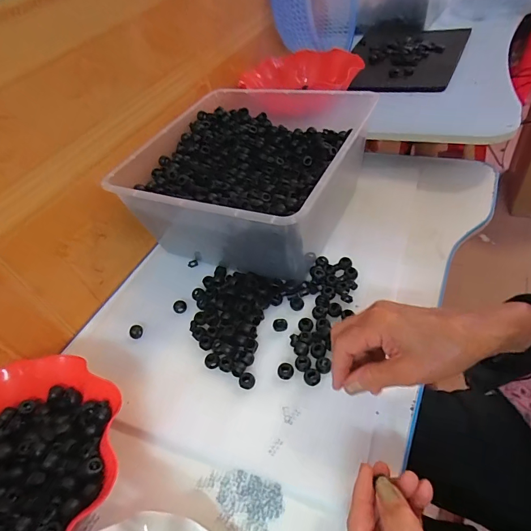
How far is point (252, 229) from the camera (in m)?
0.497
